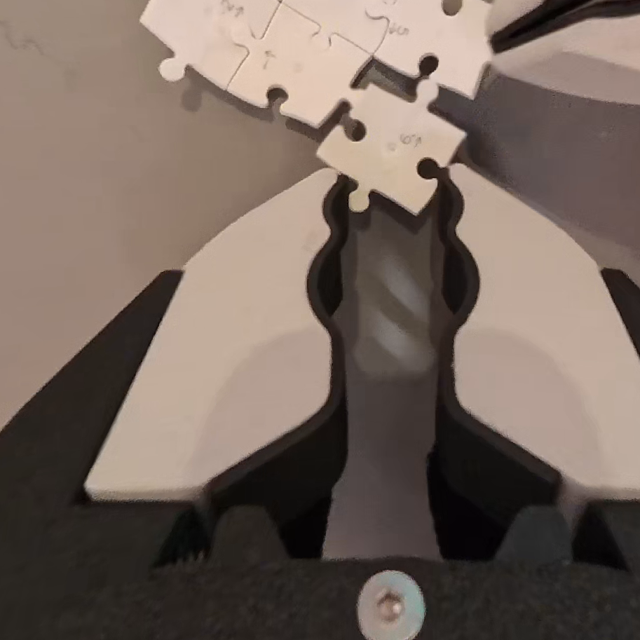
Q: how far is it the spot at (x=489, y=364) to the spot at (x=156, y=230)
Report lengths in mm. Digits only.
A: 110
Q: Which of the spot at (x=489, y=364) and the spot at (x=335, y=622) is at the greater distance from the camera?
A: spot at (x=489, y=364)
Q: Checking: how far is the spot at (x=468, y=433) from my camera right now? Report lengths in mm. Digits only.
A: 71
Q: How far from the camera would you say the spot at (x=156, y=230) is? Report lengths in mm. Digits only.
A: 159
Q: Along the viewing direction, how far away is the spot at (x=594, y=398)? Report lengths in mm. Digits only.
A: 71
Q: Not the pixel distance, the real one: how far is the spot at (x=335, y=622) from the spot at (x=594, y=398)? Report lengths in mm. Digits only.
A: 41
